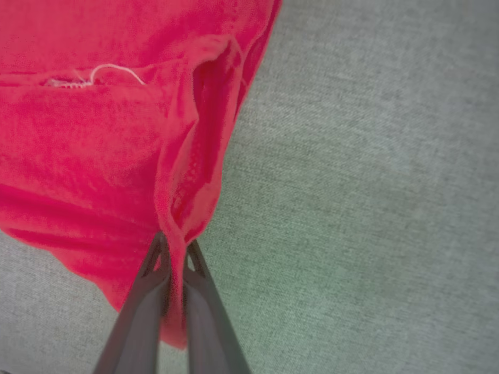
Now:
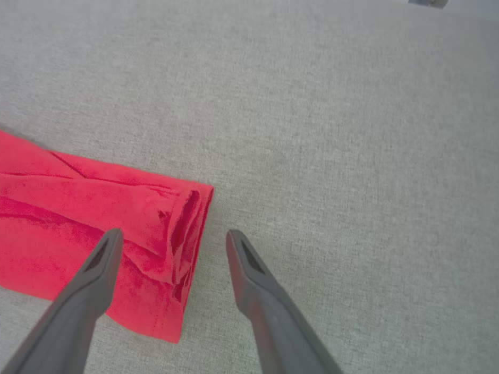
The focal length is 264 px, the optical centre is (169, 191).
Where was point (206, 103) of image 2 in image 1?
out of view
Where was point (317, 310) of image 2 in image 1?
[438, 255]
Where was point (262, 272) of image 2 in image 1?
on the gripper
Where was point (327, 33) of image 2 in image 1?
out of view
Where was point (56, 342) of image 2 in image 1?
on the gripper
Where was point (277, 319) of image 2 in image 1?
on the gripper
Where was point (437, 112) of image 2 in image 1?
out of view
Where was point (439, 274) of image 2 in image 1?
out of view
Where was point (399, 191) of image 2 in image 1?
out of view
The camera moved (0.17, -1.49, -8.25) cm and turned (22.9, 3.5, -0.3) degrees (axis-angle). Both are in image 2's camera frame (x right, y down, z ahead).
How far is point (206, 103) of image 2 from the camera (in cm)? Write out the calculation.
Same point in image 1: out of view, so can't triangulate
Estimated depth ~ 21.9 cm
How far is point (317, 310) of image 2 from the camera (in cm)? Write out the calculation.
Same point in image 1: (438, 255)
Lens distortion: too large to triangulate
Estimated depth ~ 16.8 cm
